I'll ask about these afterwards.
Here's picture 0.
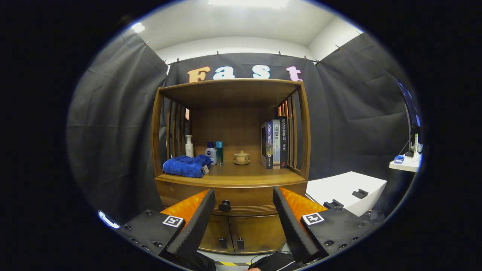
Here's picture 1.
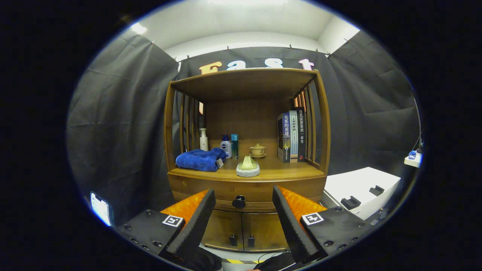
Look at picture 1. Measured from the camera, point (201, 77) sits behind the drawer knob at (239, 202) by 6 centimeters.
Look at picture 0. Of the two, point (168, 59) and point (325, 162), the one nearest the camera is point (325, 162).
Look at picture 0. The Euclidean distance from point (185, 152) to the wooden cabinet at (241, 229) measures 54 centimeters.
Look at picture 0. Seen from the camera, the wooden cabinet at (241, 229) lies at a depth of 36 centimeters.
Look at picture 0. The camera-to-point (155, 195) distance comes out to 88 centimeters.
